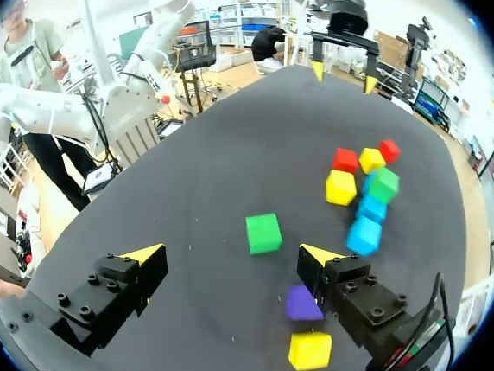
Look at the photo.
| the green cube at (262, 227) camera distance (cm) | 17.1 |
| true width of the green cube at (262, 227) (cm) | 3.1 |
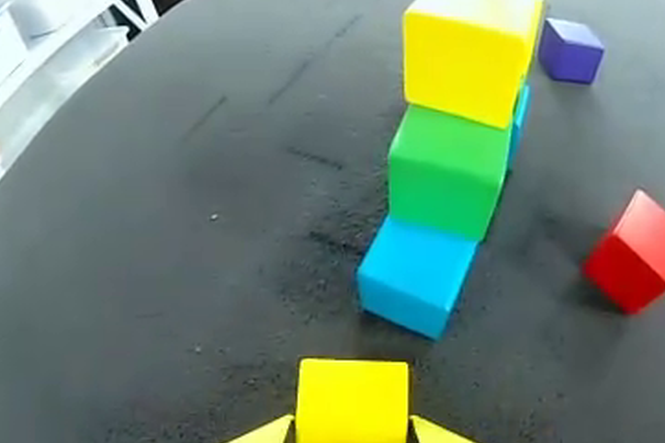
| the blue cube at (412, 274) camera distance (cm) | 11.4 |
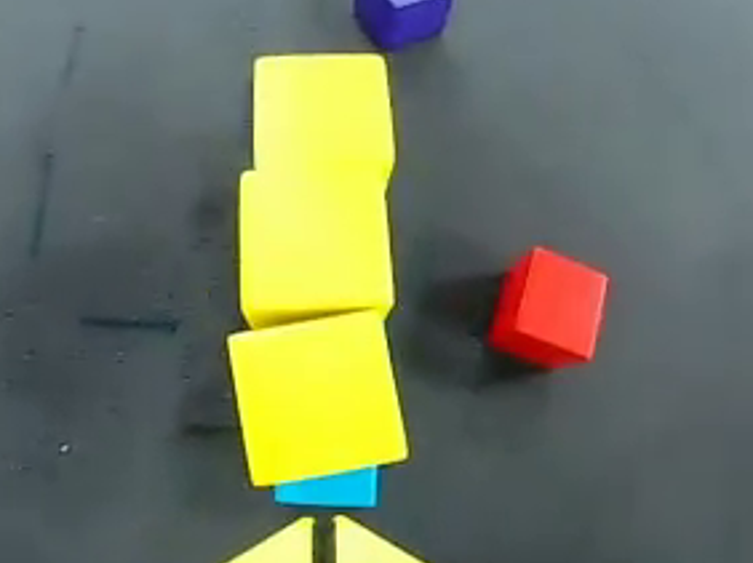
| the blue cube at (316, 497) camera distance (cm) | 16.1 |
